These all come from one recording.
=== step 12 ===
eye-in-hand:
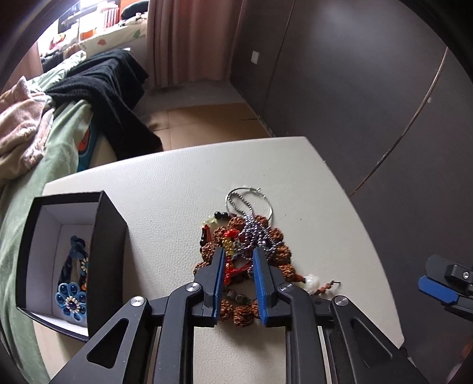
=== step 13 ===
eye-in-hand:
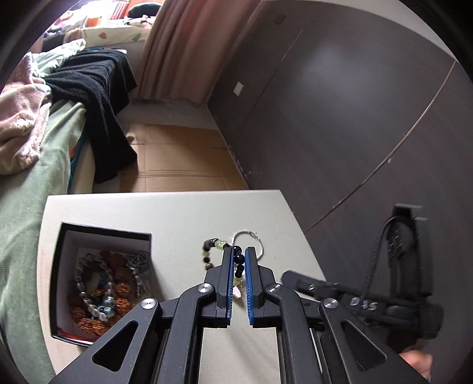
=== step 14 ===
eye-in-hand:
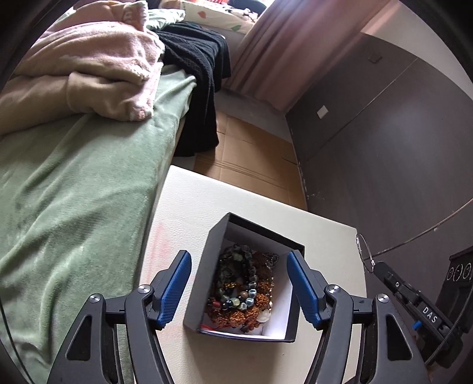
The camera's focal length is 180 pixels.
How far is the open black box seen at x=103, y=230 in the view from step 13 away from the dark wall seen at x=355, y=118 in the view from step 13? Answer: around 72.7 cm
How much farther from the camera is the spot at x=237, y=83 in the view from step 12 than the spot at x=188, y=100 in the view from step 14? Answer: 81.9 cm
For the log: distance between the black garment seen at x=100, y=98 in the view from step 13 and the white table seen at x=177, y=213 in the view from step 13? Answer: around 52.4 cm
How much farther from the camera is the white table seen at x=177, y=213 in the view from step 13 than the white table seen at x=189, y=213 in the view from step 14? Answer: 3.5 cm
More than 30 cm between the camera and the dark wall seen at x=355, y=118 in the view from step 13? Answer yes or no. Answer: yes
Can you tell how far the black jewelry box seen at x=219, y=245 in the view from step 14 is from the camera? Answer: around 15.3 cm
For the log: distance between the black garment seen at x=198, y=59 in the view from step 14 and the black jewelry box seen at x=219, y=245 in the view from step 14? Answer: around 52.3 cm
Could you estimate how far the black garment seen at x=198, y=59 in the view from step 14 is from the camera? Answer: around 39.2 cm
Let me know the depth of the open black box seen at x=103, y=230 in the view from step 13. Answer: around 14.0 cm
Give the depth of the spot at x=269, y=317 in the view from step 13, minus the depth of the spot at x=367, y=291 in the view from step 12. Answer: -8.4 cm
